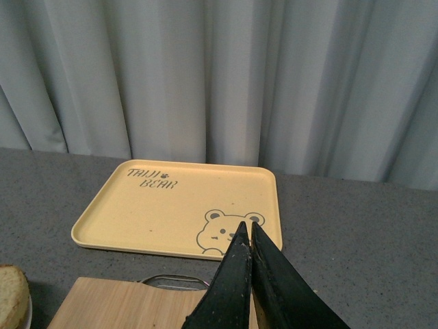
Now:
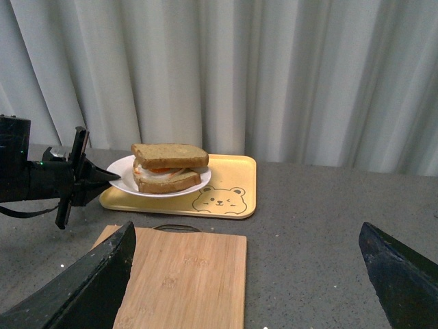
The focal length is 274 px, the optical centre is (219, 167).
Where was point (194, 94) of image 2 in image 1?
[197, 90]
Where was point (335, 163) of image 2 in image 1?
[372, 177]
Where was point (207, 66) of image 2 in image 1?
[215, 54]
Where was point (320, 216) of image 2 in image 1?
[368, 257]
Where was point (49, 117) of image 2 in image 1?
[15, 118]
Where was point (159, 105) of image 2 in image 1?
[153, 104]
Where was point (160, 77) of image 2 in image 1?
[153, 67]
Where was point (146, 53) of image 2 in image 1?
[135, 36]
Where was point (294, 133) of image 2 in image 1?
[321, 140]
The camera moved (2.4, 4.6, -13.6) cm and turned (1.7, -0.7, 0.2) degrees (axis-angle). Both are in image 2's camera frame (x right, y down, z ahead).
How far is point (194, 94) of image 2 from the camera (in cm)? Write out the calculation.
Match in image 1: (197, 90)
Lens distortion: small
With the camera's turn undone = (197, 90) rotated by (-1.7, 0.7, -0.2) degrees = (200, 99)
Shift in x = 200 - 194 = 6 px, too small to triangulate
Depth by eye ≈ 62.9 cm
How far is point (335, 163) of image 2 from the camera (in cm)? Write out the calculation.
Match in image 1: (372, 177)
Lens distortion: small
With the camera's turn undone = (372, 177) rotated by (-1.7, 0.7, -0.2) degrees = (377, 185)
Shift in x = 377 - 335 = 42 px
Pixels from centre = 377 - 219 = 158 px
Depth = (focal length × move right - pixels from centre × move ahead) / shift = (274 × 2.4 - 158 × (-13.6)) / 42 = (657.6 - (-2148.8)) / 42 = 2806.4 / 42 = 66.8 cm
